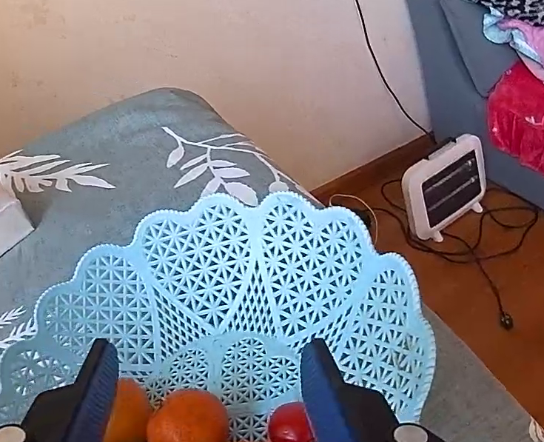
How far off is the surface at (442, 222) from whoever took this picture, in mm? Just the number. 1307
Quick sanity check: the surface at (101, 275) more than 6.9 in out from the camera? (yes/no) Yes
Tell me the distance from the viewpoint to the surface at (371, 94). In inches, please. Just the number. 58.4
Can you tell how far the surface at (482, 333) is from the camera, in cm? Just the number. 101.6
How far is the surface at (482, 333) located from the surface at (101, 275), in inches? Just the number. 39.9
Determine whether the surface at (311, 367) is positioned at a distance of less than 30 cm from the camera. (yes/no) Yes
